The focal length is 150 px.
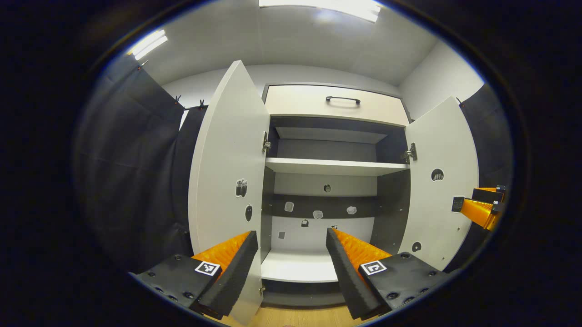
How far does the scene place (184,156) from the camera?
0.647 meters

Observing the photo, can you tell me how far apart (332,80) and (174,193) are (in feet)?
5.973

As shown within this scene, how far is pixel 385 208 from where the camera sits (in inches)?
14.39

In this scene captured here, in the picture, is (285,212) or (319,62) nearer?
(285,212)

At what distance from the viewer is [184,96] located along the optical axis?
3.130 ft

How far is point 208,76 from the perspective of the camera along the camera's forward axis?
4.179ft

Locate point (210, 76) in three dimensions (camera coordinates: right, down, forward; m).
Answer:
(-0.985, -1.241, 1.269)

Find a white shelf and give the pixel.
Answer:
(334, 167)

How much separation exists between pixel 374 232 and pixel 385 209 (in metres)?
0.112

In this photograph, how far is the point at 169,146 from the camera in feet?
2.050

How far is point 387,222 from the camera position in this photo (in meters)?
0.336

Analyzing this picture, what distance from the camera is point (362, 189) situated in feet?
1.450

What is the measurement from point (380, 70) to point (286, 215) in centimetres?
204.2

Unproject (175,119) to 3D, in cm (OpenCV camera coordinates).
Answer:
(-72.9, -32.7, 66.4)

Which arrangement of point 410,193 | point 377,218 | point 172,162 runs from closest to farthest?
point 410,193, point 377,218, point 172,162

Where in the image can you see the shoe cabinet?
[336, 102]

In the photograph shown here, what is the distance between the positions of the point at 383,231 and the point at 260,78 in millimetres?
1833

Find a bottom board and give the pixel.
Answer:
[298, 268]

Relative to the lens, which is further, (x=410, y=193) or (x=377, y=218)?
(x=377, y=218)

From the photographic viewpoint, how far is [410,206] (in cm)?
25.5
